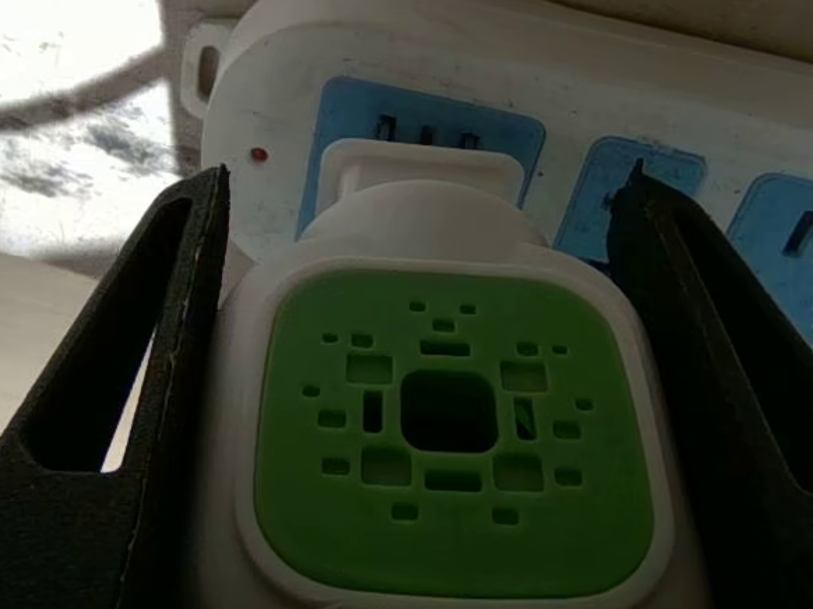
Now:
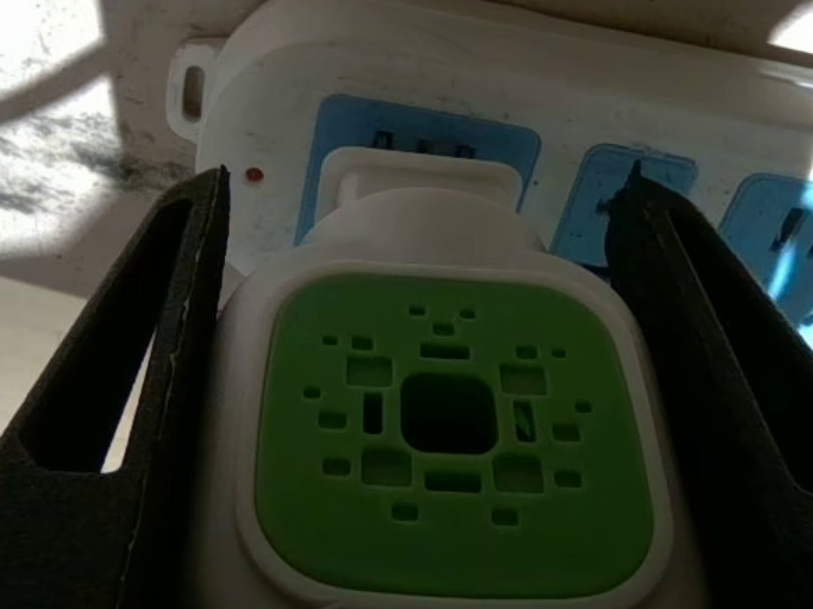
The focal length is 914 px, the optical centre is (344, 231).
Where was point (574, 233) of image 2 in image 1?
[579, 227]
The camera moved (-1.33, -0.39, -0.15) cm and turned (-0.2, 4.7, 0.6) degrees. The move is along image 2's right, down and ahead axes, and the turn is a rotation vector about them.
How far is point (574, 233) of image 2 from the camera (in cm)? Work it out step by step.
Match in image 1: (579, 227)
Lens distortion: small
Without the rotation = (579, 227) rotated by (0.2, -4.7, -0.6) degrees = (500, 222)
Disparity in x = 500 - 574 = -74 px
Pixels from centre = 500 - 344 = 156 px
Depth = (focal length * move right - pixels from centre * move ahead) / disparity = (914 * (-1.33) - 156 * (-0.15)) / (-74) = (-1215.62 - (-23.4)) / (-74) = -1192.22 / (-74) = 16.1 cm
